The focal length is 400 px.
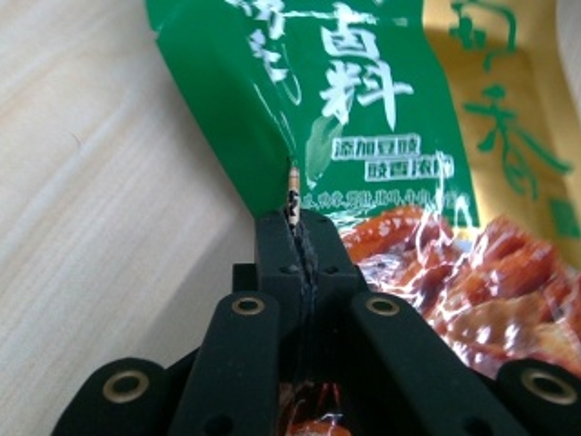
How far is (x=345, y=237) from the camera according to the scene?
0.327 ft

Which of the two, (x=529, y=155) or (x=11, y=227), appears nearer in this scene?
(x=11, y=227)

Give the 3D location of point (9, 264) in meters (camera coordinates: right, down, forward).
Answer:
(-0.081, 0.013, 0.106)

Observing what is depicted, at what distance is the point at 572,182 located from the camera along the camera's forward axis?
14.9 cm

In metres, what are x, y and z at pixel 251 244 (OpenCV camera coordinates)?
(-0.012, 0.008, 0.120)

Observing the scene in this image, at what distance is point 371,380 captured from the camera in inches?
2.53

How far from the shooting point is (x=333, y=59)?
114 millimetres

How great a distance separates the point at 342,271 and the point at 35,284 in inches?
3.44

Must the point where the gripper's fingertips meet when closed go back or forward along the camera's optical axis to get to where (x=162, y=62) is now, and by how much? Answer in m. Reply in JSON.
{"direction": "forward", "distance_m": 0.025}

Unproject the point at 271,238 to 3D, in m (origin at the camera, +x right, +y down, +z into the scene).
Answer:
(-0.004, 0.005, 0.089)

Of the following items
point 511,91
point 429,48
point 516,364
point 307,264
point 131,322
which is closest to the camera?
point 516,364

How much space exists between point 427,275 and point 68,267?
0.321 feet

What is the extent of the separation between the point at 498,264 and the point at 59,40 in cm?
15.8

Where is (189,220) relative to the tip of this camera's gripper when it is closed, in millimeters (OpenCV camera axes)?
(-31, -7, 7)

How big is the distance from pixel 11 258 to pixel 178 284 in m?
0.05

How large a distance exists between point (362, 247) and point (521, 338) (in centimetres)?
4.2

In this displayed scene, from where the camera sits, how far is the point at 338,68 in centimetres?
11.3

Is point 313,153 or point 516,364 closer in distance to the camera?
point 516,364

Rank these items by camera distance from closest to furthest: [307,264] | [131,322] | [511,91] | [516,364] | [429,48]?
[516,364] → [307,264] → [131,322] → [429,48] → [511,91]

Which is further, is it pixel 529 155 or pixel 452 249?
pixel 529 155

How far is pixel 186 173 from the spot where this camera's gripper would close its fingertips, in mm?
42

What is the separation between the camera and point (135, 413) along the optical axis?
1.97 inches

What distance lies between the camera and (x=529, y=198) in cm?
13.9

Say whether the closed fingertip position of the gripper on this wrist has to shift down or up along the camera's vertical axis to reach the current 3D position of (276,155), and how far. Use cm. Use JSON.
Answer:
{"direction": "up", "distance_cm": 2.4}

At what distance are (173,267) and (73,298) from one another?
2.9 cm

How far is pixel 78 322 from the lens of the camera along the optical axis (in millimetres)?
105

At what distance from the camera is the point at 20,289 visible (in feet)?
0.34
